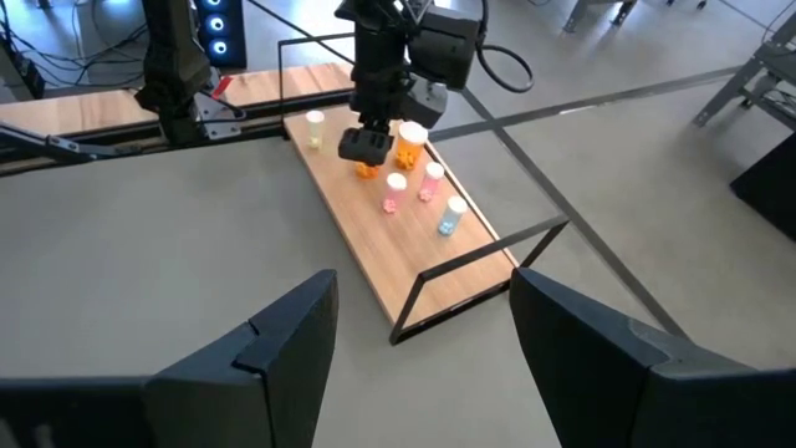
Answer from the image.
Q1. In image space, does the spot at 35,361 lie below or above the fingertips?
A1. Below.

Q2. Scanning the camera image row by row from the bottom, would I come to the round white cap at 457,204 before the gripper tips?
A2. No.

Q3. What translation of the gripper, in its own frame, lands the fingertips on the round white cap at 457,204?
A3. Right: 7.0 centimetres / down: 11.4 centimetres / forward: 42.0 centimetres.

